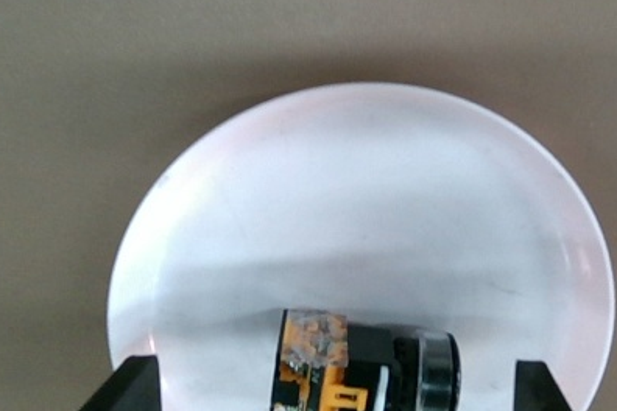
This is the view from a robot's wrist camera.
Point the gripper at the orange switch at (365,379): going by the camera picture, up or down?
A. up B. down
B. down
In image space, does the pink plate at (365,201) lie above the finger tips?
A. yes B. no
A. yes
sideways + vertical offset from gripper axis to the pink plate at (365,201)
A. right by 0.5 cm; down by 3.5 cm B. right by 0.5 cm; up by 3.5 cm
B. right by 0.5 cm; up by 3.5 cm
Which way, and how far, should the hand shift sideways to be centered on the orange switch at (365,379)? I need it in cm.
Right by 0.5 cm.
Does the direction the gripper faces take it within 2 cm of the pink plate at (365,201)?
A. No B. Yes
A. No
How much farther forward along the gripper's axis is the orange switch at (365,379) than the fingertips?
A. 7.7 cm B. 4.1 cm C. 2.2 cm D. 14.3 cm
B. 4.1 cm
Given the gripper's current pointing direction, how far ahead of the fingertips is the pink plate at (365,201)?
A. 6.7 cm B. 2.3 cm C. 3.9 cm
A. 6.7 cm
